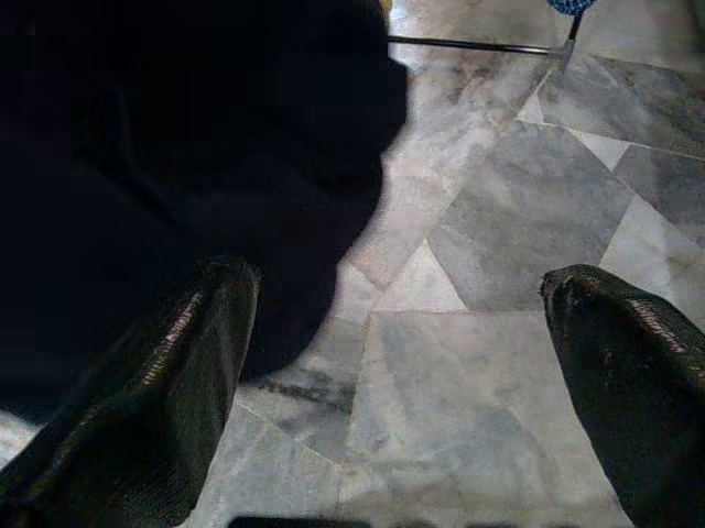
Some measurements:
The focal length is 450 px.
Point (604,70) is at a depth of 42.9in.
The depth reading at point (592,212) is 34.7in.
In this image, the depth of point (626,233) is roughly 33.7in.
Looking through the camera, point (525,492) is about 25.4in away.
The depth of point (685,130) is 38.5in.
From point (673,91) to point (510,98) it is 14.8in.
